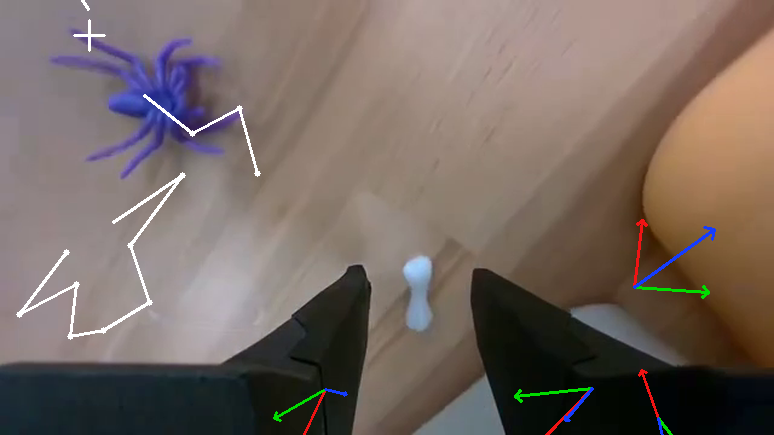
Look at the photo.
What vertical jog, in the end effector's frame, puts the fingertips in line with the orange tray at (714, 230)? Estimate: 0.022 m up.
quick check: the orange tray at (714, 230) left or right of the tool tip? Hmm, right.
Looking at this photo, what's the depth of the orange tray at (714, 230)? Around 0.092 m.
